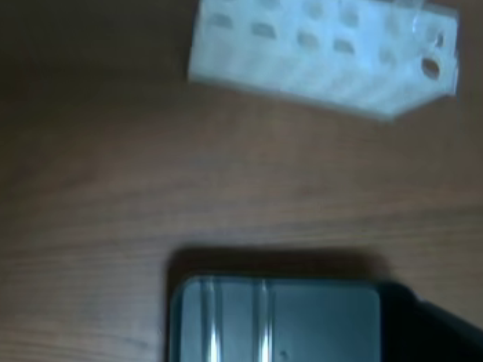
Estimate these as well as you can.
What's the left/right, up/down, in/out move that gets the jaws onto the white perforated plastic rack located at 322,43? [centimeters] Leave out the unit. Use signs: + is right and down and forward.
[9, -1, 24]
